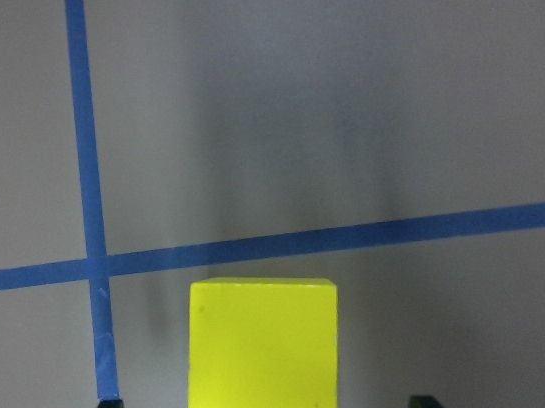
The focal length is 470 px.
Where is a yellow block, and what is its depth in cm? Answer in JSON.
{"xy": [263, 358], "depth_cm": 16.7}
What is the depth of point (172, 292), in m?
0.229
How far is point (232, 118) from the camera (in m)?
0.225
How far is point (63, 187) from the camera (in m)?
0.239
